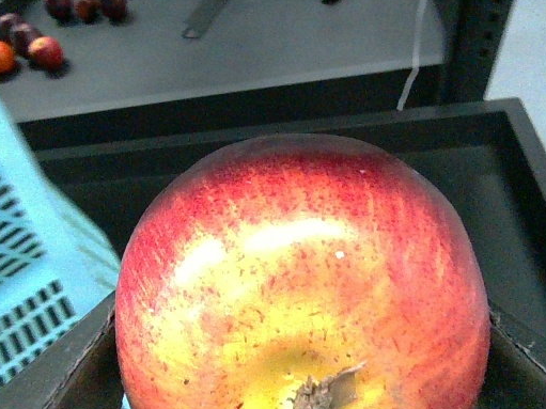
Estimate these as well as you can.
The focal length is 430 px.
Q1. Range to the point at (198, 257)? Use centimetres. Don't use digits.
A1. six centimetres

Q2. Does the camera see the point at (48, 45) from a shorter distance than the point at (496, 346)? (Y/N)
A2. N

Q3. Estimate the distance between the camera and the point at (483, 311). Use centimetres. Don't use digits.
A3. seven centimetres

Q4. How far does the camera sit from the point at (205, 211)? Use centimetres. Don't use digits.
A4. seven centimetres

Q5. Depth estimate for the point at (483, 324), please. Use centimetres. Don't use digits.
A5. seven centimetres

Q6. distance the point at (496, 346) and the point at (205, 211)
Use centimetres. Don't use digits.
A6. six centimetres

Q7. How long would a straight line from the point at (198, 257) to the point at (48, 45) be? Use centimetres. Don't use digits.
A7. one hundred fifteen centimetres

